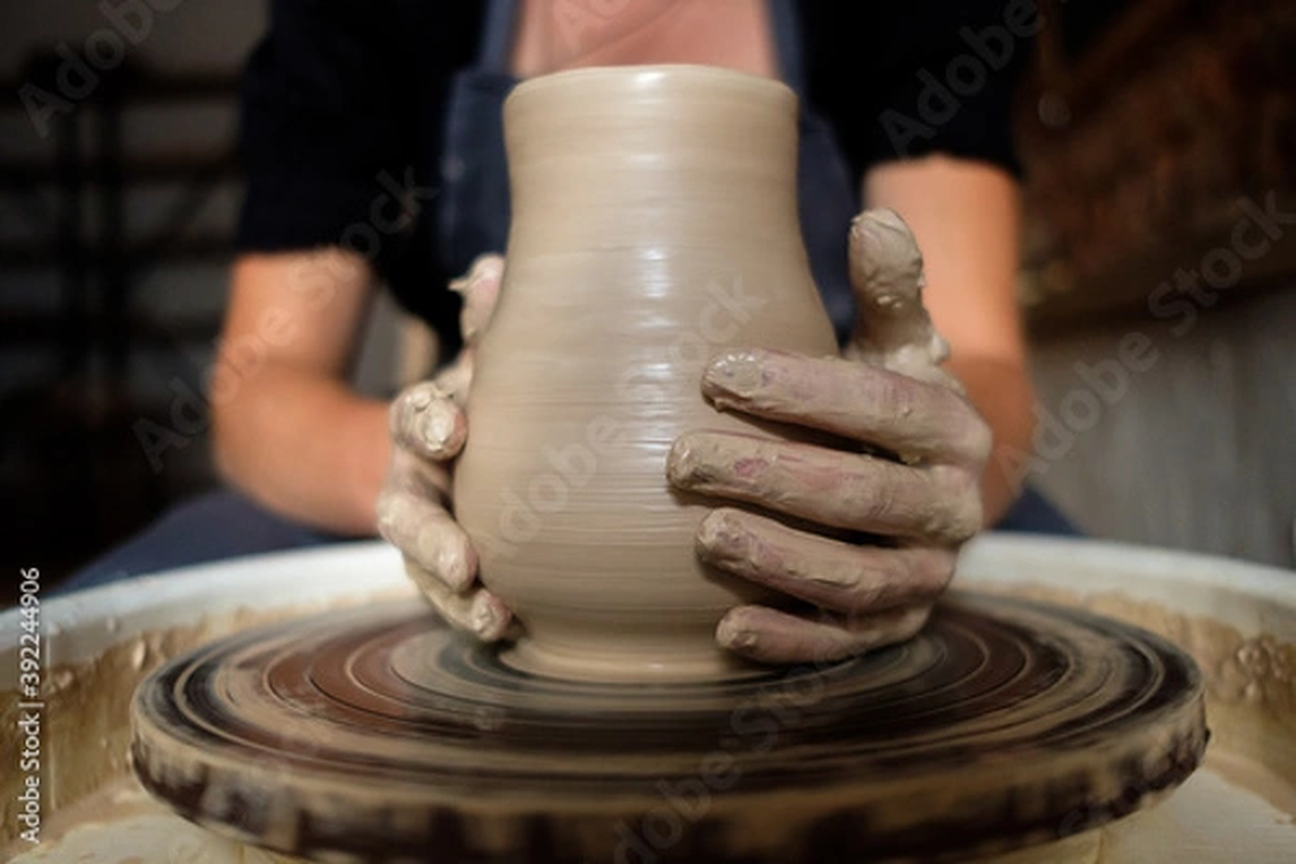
Prompt: Is the clay vase small enough across to fit a 1.6 inches opening? Write 1 for yes and 0 for no.
Response: 0

Prompt: Quick question, how long is the clay vase? No need to be exact.
Response: 7 inches

Prompt: what depth is the clay vase at
No need to be exact.
Response: 17 inches

